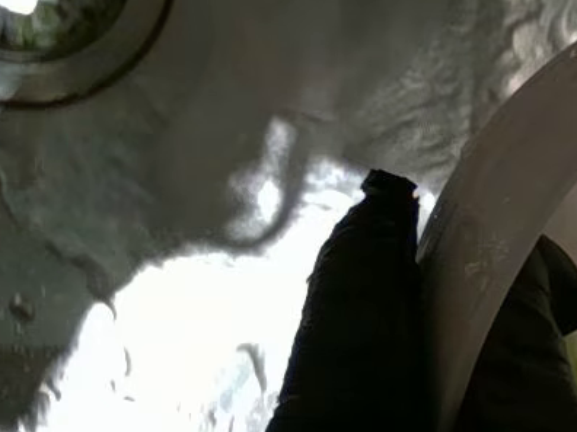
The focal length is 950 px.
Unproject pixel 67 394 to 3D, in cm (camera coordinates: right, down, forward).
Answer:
(-9.1, 7.5, 39.4)

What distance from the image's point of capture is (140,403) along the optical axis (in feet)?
1.31

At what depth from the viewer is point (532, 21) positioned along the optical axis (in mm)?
400

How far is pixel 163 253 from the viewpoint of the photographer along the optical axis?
1.282ft

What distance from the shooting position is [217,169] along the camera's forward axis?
15.30 inches

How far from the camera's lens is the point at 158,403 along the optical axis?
401 mm

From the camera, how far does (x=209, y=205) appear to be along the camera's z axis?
390 millimetres

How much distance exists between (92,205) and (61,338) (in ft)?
0.18

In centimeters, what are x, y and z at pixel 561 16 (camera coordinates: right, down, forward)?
(11.4, -8.2, 40.0)

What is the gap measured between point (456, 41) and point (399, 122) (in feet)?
0.13

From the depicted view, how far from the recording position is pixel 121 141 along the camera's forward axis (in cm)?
38.0

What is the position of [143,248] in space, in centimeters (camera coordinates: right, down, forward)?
(-5.8, 1.4, 38.9)

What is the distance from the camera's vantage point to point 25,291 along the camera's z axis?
1.261ft

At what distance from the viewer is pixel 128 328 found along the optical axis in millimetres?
394
